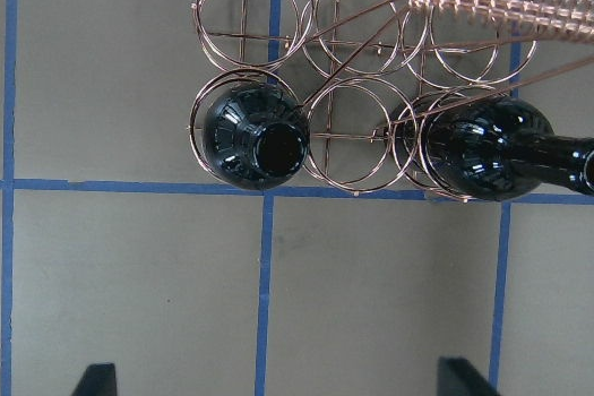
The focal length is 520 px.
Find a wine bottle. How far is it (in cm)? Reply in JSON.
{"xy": [256, 132], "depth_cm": 24.8}
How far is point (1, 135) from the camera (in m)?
0.48
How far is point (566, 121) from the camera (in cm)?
51.3
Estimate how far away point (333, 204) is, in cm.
50.4
